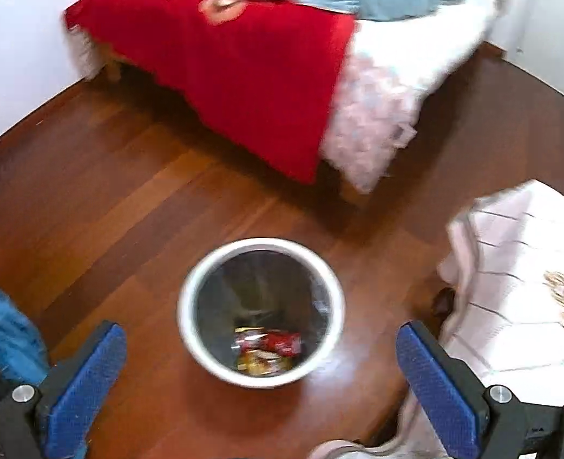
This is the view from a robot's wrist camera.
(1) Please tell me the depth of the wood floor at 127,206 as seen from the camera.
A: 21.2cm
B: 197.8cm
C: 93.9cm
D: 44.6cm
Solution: C: 93.9cm
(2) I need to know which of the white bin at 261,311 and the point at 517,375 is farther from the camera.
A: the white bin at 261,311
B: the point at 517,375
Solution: A: the white bin at 261,311
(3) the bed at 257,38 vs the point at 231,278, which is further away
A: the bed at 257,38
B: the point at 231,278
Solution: A: the bed at 257,38
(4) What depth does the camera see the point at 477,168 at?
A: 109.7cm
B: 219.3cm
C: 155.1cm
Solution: A: 109.7cm
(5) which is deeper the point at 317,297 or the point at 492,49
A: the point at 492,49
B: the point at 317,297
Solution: A: the point at 492,49
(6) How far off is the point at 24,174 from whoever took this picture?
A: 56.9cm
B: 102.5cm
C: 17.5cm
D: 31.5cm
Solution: B: 102.5cm
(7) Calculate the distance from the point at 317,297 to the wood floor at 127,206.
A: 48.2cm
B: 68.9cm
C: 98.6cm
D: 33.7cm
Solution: B: 68.9cm
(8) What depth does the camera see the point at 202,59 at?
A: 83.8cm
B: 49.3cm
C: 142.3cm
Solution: A: 83.8cm
